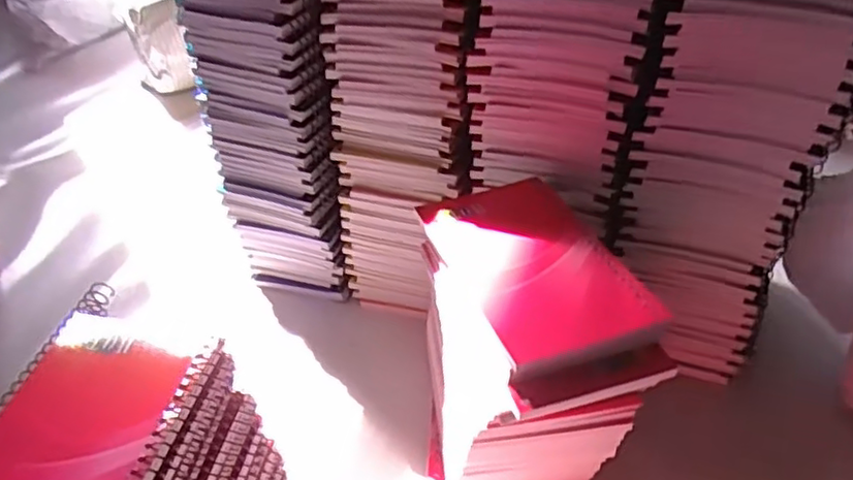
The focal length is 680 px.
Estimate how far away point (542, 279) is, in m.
0.35
